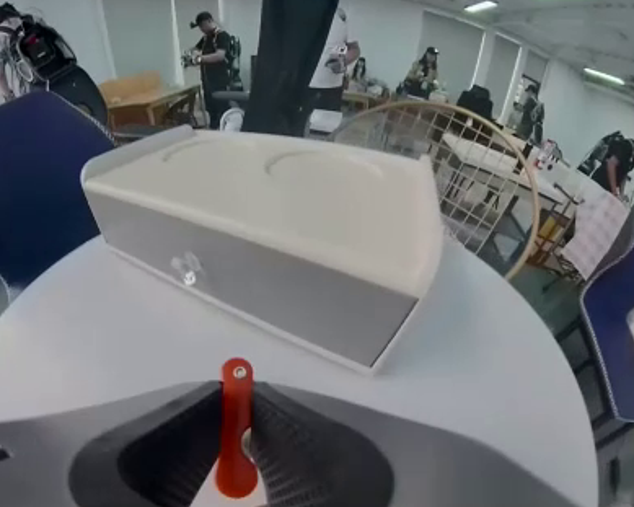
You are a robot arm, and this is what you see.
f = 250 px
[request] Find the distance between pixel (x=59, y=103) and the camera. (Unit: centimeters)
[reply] 31.2 cm
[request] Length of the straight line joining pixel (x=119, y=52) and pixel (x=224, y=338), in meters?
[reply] 3.917 m
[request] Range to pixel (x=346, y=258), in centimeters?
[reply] 9.9 cm
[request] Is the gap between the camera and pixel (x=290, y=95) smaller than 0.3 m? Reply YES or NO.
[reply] NO
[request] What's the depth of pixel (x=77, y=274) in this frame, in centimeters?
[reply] 14.8 cm
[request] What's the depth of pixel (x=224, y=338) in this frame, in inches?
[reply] 5.5 in
